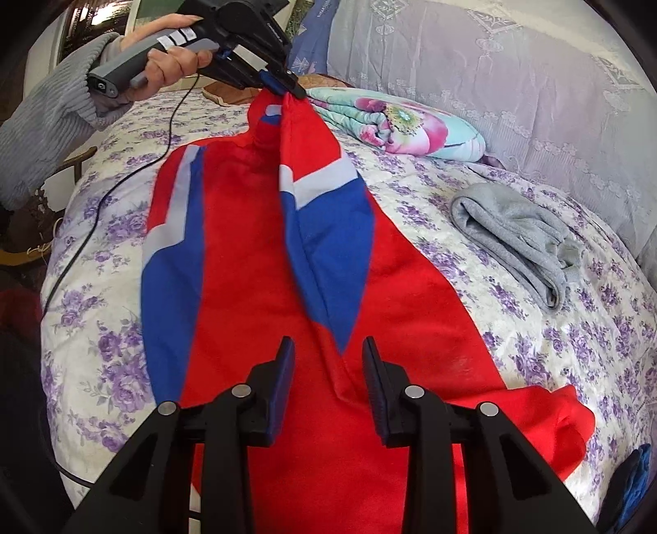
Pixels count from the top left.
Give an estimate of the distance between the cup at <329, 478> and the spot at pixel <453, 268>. I can't tell, because I don't see any cup.
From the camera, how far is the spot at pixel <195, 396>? 4.3 inches or so.
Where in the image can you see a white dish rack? I don't see any white dish rack in this image.
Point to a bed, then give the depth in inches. <534, 329>, 8.8 inches
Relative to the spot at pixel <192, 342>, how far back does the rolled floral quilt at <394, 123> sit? Something like 11.7 inches.
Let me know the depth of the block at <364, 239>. I'd need a view that shows the block, and this one doesn't.
